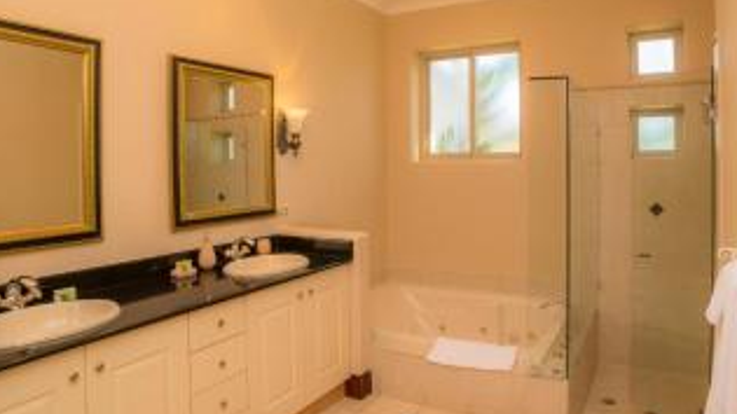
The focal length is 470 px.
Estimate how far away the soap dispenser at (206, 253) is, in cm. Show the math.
Edges: (206, 235), (206, 270)
Real span ≈ 19.1 cm
Span in pixels = 270 - 235 = 35 px
Distance = focal length × real span / span in pixels = 470 × 19.1 / 35 = 256.5 cm
